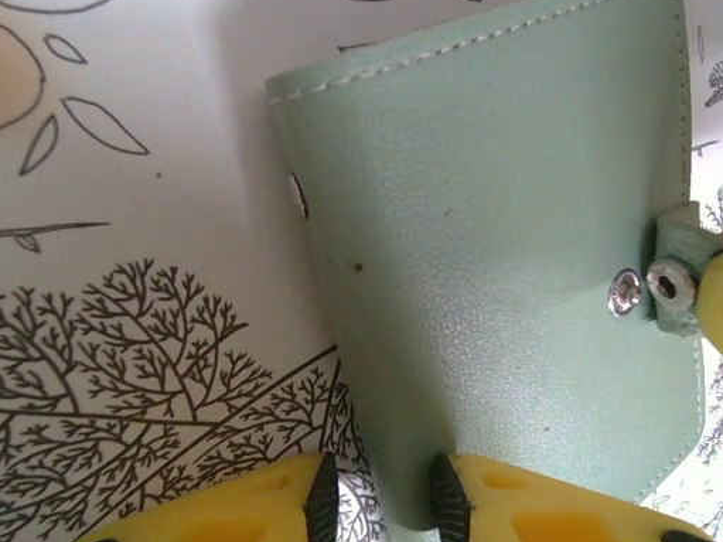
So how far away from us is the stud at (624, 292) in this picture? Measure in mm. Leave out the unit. 99
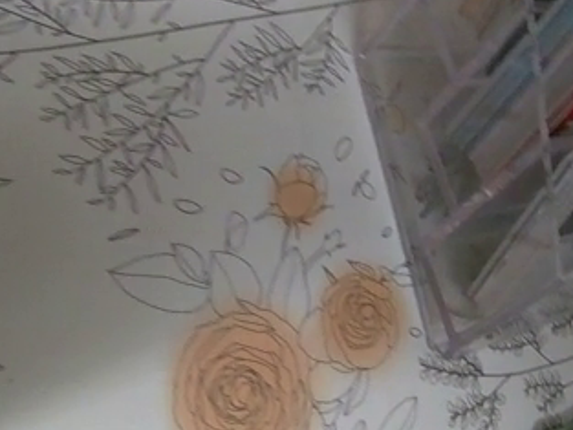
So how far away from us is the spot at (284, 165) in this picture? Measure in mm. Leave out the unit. 196
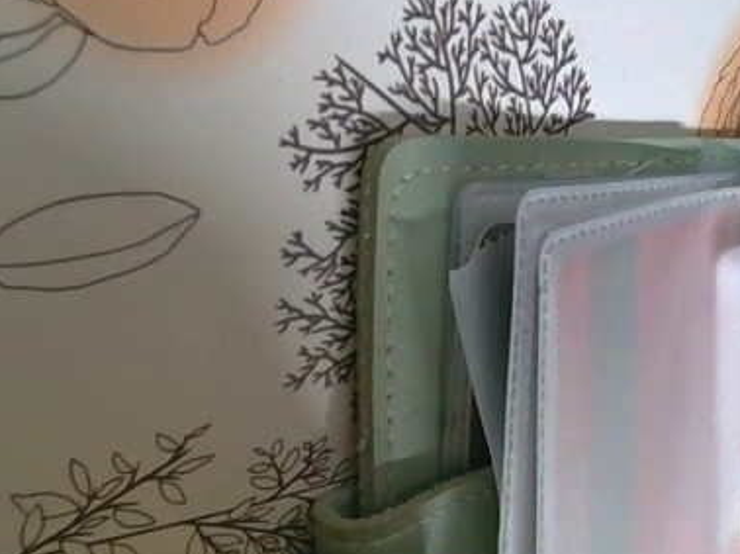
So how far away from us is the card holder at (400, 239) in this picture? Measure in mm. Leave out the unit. 87
